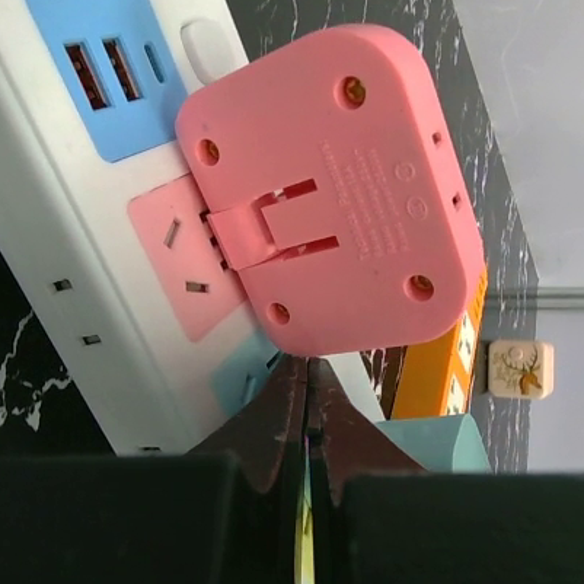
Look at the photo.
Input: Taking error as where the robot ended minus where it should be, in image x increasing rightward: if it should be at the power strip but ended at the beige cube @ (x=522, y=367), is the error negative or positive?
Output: positive
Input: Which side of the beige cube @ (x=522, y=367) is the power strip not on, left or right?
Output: right
